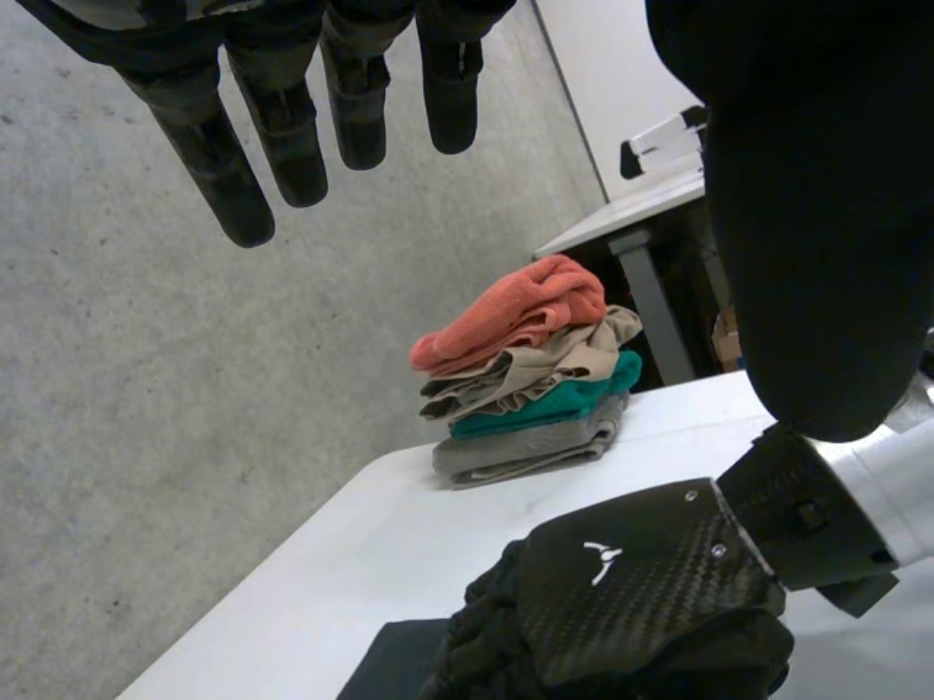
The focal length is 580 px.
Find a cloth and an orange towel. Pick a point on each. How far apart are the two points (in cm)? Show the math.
Cloth: pixel (572, 401), depth ~ 58.3 cm
Orange towel: pixel (549, 295), depth ~ 61.2 cm
Offset across the image ~ 11.3 cm
Depth offset = 61.2 - 58.3 = 2.9 cm
Straight-line distance = sqrt(offset across the image**2 + depth offset**2) = sqrt(11.3**2 + 2.9**2) = 11.7 cm
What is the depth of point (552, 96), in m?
2.38
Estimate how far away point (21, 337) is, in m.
0.58
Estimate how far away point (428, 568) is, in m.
0.55
